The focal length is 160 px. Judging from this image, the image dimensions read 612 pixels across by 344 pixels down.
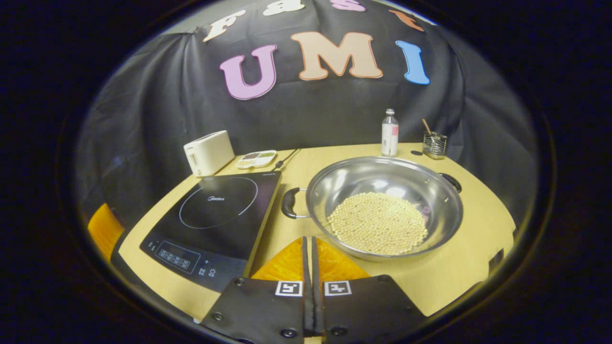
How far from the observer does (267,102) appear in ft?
1.962

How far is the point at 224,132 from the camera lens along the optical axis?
59.0 centimetres

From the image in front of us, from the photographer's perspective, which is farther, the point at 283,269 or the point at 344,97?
the point at 344,97

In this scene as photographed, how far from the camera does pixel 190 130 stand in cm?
57.6

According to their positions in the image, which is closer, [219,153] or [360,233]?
[360,233]

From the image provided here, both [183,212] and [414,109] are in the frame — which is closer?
[183,212]

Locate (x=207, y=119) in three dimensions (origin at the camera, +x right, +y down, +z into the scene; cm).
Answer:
(-51.4, -33.1, 62.0)

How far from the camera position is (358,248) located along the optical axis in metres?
0.201

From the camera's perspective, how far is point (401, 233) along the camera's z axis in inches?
8.14

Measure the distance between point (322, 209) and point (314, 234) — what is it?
0.056 m

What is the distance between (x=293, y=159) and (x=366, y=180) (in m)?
0.343

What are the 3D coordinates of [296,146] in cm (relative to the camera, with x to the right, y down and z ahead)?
(-4.9, -15.9, 71.3)

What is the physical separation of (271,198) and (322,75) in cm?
58.1

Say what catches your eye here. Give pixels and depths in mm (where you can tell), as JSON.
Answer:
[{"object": "pale toaster", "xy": [208, 153], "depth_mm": 510}, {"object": "clear bottle", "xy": [389, 133]}, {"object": "wire cup", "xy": [434, 145]}, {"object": "small divided dish", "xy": [256, 159], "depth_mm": 590}, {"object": "wooden table", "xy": [478, 224]}]

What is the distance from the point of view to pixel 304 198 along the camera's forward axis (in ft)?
1.203

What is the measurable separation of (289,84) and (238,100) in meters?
0.256

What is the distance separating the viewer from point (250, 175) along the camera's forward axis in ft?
1.275

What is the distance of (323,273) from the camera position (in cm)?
8.2
